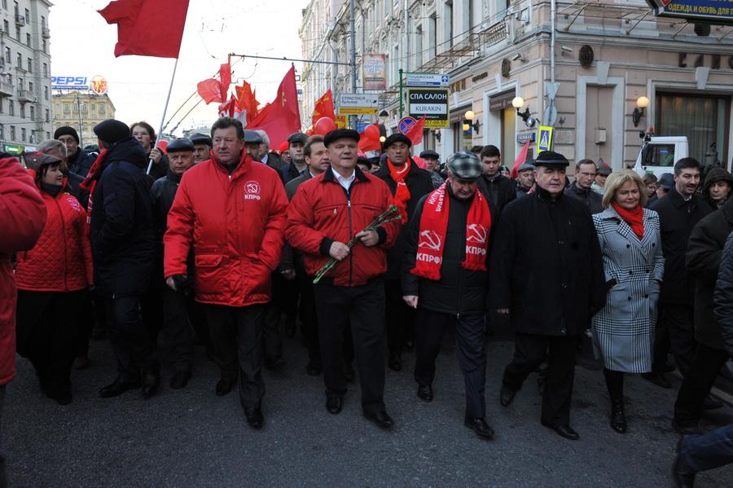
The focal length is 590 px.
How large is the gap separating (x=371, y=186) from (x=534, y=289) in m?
1.38

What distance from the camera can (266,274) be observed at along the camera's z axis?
4.25 metres

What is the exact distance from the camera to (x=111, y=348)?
20.4ft

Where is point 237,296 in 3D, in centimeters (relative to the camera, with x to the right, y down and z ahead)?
(-92, 37, 419)

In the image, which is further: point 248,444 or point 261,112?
point 261,112

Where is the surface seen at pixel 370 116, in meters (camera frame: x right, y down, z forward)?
(0.25, -7.19, 33.41)

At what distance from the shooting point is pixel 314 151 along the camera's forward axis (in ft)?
18.4

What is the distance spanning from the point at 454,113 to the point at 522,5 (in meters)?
6.65

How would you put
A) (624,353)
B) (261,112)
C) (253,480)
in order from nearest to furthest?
(253,480) < (624,353) < (261,112)

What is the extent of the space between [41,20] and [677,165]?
79525 mm

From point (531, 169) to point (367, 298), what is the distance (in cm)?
424

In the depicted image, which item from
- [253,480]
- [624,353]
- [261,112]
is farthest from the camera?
[261,112]

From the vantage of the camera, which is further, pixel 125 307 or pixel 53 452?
pixel 125 307

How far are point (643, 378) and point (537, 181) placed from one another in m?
2.38

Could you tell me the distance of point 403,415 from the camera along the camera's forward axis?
4402 mm

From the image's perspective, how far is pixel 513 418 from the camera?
4387 mm

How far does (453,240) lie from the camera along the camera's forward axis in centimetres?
426

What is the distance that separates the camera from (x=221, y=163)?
13.9 feet

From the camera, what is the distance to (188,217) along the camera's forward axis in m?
4.25

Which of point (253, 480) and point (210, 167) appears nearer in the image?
point (253, 480)

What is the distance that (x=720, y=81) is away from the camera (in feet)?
59.9

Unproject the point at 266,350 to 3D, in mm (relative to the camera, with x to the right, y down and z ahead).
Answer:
(-899, 961, 5316)

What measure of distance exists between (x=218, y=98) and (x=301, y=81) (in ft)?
198
